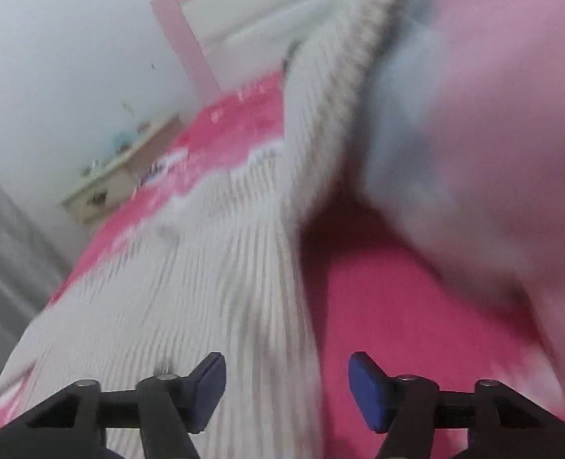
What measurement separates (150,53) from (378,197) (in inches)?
53.13

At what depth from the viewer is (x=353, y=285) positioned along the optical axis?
330 millimetres

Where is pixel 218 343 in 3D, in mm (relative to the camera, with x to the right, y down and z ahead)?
(-63, 110, 344)

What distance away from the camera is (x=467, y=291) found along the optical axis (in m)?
0.262

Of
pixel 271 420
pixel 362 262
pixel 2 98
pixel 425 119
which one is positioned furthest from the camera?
pixel 2 98

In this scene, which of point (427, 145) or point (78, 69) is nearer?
point (427, 145)

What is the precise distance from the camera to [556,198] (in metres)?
0.113

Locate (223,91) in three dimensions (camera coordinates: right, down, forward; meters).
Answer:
(-0.214, -0.511, 1.291)

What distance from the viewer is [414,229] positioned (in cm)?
25.0

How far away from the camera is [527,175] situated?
12.3cm

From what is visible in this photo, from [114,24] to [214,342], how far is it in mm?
1397

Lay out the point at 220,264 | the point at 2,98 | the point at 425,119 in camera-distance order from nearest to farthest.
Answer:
1. the point at 425,119
2. the point at 220,264
3. the point at 2,98

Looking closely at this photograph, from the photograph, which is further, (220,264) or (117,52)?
(117,52)

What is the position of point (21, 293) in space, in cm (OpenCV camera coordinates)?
(-108.1, 23.1, 123.6)

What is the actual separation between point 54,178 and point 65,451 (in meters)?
1.720

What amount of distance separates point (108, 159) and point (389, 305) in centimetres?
132.3

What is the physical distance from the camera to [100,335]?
1.544 feet

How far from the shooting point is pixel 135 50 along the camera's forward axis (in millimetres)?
1273

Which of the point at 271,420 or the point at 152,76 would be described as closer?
the point at 271,420

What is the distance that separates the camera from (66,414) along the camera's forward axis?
6.7cm

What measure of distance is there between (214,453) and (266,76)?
46.35 inches

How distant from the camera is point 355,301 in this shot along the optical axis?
313 millimetres

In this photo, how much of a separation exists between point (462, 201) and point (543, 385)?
130 mm
